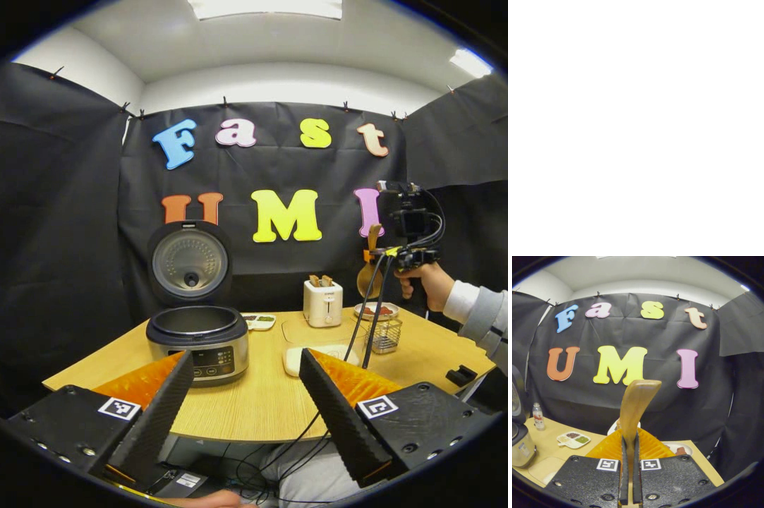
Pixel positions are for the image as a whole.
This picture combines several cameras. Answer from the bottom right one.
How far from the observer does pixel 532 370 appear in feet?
2.10

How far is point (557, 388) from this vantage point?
673mm

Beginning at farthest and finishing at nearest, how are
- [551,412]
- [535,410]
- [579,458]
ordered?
[551,412], [535,410], [579,458]

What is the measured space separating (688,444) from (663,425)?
9.48 inches

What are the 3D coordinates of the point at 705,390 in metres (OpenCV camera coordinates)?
(0.479, 0.068, 0.698)

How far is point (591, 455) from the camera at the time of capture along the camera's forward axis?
0.226 feet

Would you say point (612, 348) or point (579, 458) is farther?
point (612, 348)

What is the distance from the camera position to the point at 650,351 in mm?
732

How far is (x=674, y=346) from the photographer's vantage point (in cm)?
72.3

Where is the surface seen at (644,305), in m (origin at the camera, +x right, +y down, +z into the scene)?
(0.070, -0.720, 0.735)

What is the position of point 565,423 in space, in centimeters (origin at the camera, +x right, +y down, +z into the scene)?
(-55.0, 36.1, 67.2)

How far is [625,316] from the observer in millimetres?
739

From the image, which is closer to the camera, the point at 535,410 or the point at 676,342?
the point at 535,410

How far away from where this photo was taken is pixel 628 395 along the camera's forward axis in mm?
91

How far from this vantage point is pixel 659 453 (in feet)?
0.25

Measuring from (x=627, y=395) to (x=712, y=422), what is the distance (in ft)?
2.95

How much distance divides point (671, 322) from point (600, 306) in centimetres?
62.6

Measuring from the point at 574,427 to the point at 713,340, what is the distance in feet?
4.36

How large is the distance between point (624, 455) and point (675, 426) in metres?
0.74

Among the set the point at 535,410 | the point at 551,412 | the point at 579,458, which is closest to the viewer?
the point at 579,458

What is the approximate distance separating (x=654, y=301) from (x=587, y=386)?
0.98m

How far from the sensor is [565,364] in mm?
690

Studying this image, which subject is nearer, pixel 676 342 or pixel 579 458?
pixel 579 458
